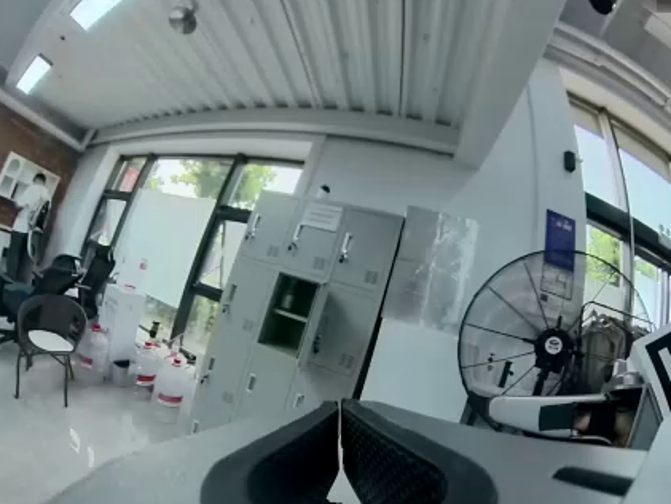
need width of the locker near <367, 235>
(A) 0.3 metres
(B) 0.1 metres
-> A
